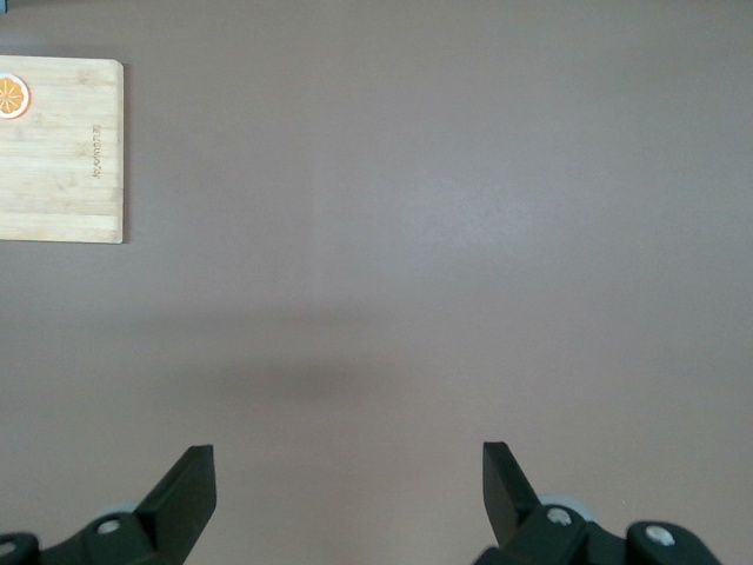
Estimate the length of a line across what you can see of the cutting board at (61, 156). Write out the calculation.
True size ≈ 23.7 cm
Endpoints: (61, 58), (61, 240)
Apparent size = 240 - 58 = 182 px
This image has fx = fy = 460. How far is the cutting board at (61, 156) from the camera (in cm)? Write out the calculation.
Distance from the camera = focal length × true size / apparent size = 460 × 23.7 / 182 = 59.9 cm
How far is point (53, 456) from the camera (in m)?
0.64
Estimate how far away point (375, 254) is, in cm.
61.0
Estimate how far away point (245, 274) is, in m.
0.61
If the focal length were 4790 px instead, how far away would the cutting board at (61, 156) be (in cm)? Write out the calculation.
Distance from the camera = focal length × true size / apparent size = 4790 × 23.7 / 182 = 623.8 cm
